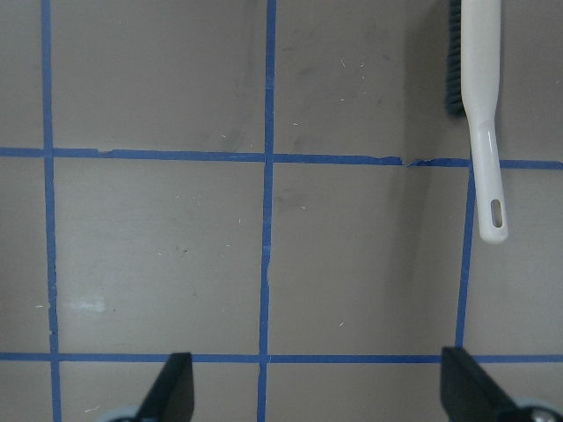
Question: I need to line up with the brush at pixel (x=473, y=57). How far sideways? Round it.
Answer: Around 0.18 meters to the right.

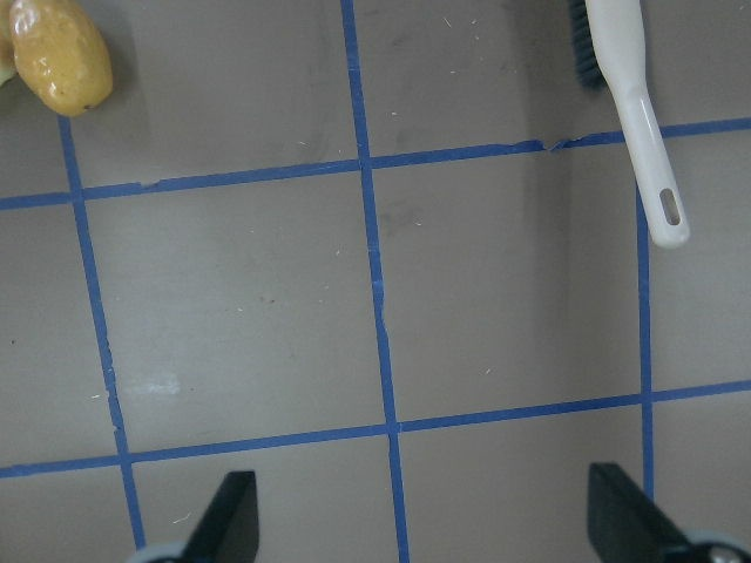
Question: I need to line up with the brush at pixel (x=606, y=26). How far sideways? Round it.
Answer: Around 0.16 meters to the right.

